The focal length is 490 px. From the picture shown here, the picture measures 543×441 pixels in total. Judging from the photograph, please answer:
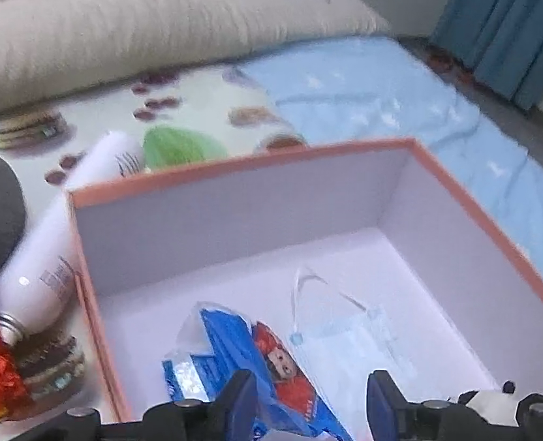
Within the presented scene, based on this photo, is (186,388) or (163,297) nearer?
(186,388)

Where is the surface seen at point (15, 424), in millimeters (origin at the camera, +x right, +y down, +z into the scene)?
(-194, 144, 304)

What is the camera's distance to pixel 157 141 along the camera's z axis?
0.544 metres

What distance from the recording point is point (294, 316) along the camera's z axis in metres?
0.415

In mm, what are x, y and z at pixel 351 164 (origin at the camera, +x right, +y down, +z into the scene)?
(70, -50, 425)

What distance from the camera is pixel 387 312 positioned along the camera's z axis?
433 mm

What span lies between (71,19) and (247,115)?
0.263 m

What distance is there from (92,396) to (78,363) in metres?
0.031

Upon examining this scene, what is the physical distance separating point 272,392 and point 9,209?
24.8 centimetres

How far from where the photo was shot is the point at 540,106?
2.092m

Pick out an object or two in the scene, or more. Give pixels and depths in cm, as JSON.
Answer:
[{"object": "pale blue face mask", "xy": [347, 329], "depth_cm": 41.0}, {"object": "white bottle", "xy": [52, 256], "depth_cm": 35.5}, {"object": "blue tissue pack", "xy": [217, 353], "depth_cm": 32.5}, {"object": "orange-rimmed box", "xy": [248, 211], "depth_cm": 40.7}, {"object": "grey quilt", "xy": [52, 2], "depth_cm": 56.5}]

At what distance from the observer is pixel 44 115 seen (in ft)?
1.781

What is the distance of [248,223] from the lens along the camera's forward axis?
1.370 ft

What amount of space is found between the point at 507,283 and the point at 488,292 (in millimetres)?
24

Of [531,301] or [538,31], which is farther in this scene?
[538,31]

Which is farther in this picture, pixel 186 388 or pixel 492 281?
pixel 492 281

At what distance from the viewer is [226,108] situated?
611 mm

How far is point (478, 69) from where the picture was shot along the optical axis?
6.865 ft
